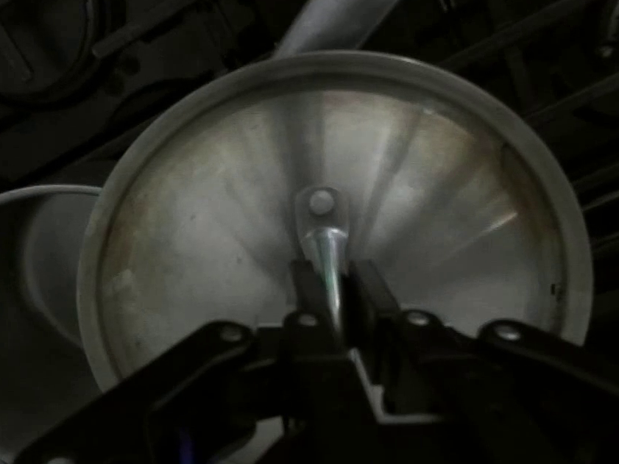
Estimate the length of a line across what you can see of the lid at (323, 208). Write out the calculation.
Actual span: about 16.5 cm
Edges: (86, 232), (569, 185)
Span in the image = sqrt((569 - 86)^2 + (232 - 185)^2) = 485 px
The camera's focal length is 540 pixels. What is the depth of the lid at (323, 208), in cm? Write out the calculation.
Depth = focal length * actual span / span in the image = 540 * 16.5 / 485 = 18.4 cm
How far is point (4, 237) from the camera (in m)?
0.338
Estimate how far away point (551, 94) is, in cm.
33.1
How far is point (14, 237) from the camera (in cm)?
34.5
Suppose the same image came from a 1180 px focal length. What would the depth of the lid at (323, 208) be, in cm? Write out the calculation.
Depth = focal length * actual span / span in the image = 1180 * 16.5 / 485 = 40.1 cm
